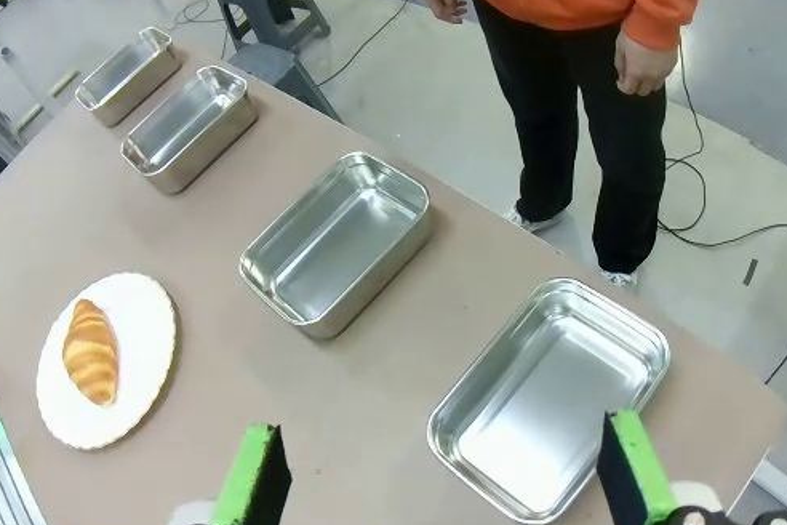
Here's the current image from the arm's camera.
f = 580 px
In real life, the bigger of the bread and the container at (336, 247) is the container.
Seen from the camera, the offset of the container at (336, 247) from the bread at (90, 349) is 28.4cm to the right, 11.5cm up and 3.7cm forward.
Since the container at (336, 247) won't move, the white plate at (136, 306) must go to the right in the image to meet it.
